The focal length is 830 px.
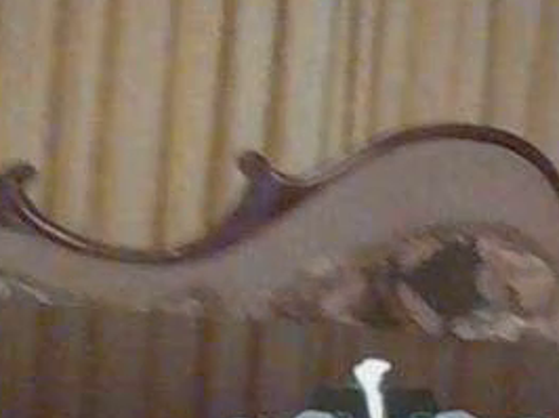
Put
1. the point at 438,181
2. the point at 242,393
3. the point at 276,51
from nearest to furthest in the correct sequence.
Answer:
the point at 242,393 < the point at 438,181 < the point at 276,51

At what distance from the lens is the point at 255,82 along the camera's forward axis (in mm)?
2473

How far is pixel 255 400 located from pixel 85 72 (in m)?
2.111

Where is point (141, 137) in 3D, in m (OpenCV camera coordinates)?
(-0.413, -0.217, 2.528)

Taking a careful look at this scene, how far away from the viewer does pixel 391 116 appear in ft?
8.233

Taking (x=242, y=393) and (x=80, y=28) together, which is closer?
(x=242, y=393)

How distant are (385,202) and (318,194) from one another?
171 mm

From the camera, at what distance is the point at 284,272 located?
75.81 inches

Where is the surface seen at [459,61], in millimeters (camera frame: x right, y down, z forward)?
(552, -450, 2490)

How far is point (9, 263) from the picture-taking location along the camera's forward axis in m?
1.925

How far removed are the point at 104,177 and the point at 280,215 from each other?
765 millimetres

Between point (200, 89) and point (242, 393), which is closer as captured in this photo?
point (242, 393)

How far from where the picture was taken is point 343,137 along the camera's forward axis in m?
2.512

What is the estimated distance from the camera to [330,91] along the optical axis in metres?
2.464

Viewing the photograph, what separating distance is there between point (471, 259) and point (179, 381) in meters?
1.198

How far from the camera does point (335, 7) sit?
2440 mm

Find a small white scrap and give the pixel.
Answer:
(375,381)

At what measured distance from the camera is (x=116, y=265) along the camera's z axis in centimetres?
197.9
